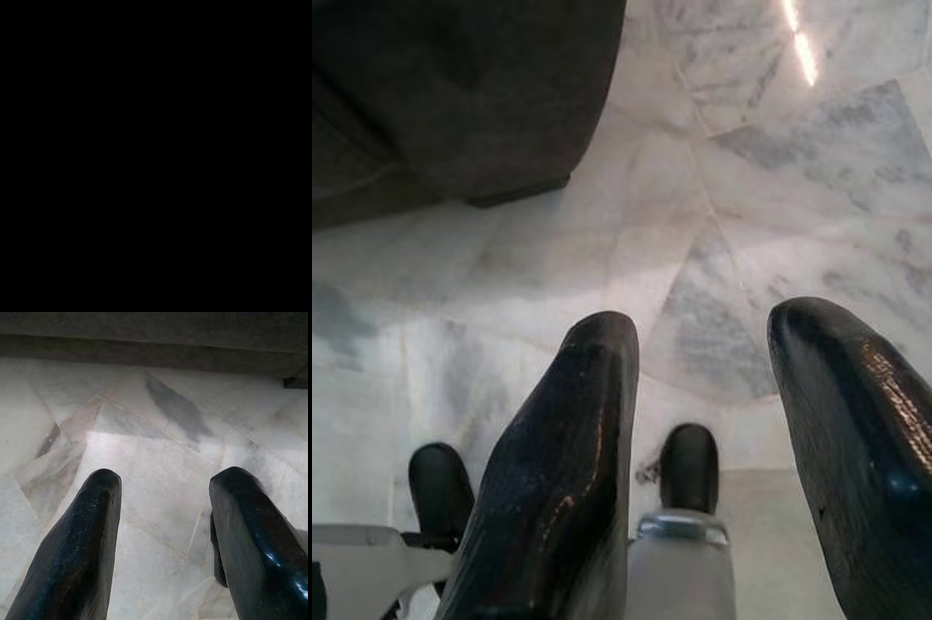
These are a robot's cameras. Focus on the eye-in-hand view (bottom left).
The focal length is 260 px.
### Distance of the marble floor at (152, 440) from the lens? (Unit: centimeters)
roughly 66.5 cm

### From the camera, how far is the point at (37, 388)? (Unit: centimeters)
roughly 72.4 cm

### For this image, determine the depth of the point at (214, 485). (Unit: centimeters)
roughly 9.9 cm

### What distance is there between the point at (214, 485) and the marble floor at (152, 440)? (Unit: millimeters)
roughly 571 mm

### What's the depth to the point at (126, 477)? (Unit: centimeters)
roughly 65.8 cm

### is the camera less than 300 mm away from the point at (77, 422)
no

